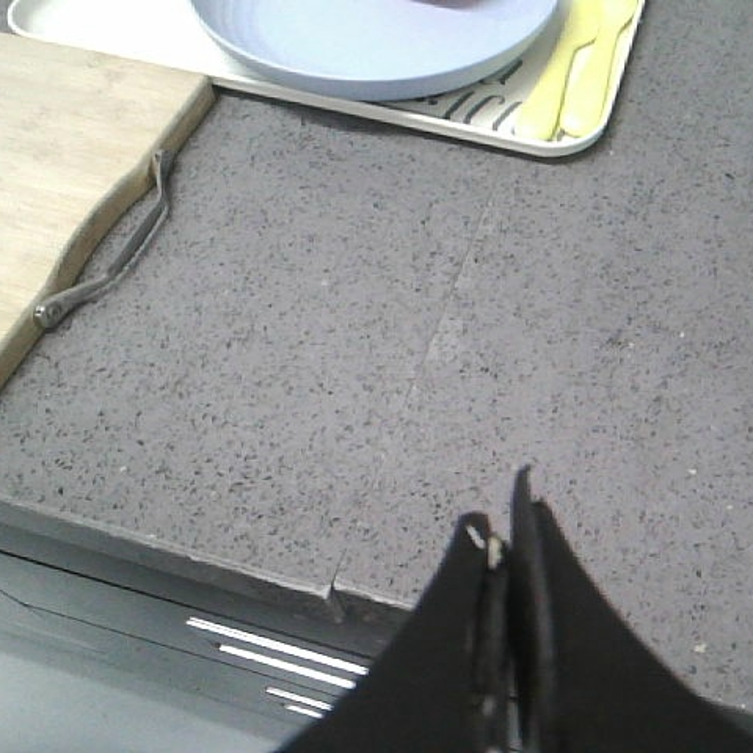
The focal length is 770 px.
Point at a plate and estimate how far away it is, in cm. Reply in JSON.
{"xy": [374, 50], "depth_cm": 47.7}
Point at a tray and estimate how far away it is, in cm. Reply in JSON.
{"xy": [160, 32], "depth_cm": 48.3}
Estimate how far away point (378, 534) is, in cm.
31.0
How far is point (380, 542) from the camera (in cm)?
30.8
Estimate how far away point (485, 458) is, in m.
0.33
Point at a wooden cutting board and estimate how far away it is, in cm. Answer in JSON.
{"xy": [83, 116], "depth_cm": 42.1}
